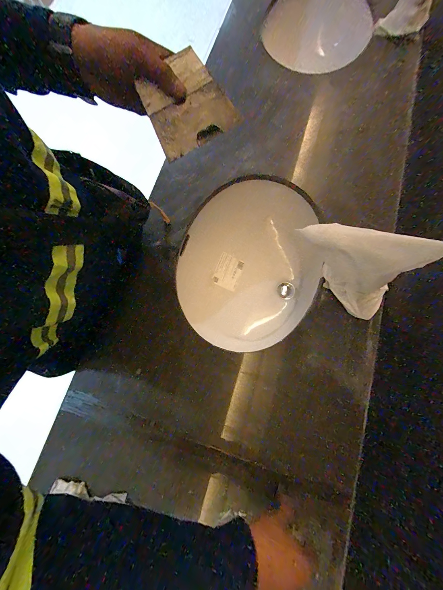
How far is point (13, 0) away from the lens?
249 millimetres

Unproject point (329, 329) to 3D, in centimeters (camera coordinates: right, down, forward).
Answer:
(22.8, 7.3, 49.3)

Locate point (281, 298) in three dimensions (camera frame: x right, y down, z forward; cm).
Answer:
(18.4, 0.9, 71.4)

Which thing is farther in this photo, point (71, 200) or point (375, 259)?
point (375, 259)

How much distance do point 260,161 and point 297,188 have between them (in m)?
0.122

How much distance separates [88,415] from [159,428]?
0.479ft

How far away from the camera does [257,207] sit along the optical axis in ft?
2.186

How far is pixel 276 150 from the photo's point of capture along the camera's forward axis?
1.498ft

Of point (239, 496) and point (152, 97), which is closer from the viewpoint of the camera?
point (152, 97)

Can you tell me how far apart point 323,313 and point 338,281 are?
74 mm

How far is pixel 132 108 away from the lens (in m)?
0.310

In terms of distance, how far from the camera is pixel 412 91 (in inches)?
6.25

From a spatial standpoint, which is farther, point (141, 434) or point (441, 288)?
point (141, 434)

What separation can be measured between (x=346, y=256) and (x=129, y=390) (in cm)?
48.7

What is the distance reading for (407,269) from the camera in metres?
0.394

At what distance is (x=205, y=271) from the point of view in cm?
67.4

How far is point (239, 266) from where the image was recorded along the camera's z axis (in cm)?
70.4

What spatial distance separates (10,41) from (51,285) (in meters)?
0.288

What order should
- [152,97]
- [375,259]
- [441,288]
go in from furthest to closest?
[441,288], [375,259], [152,97]

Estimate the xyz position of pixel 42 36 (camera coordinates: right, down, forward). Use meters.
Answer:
(-0.204, -0.295, 0.267)

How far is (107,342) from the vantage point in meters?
0.508

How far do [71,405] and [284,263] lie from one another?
0.638 meters

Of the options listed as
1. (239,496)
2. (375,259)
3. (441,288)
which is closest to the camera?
(375,259)
